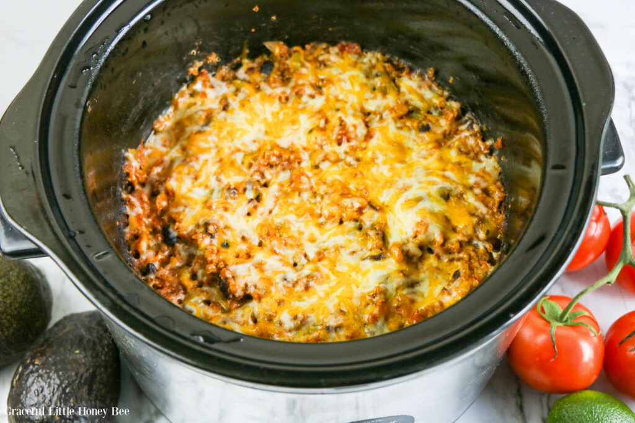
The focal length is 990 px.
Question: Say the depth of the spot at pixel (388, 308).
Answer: about 58.1 cm

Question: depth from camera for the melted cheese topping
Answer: about 63.6 cm

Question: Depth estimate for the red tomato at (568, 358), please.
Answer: about 61.8 cm

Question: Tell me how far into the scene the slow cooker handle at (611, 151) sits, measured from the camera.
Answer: about 54.8 cm

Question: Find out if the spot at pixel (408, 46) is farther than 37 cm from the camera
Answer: yes

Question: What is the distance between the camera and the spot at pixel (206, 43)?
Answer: about 70.1 cm

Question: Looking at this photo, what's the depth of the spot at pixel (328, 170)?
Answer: about 64.8 cm

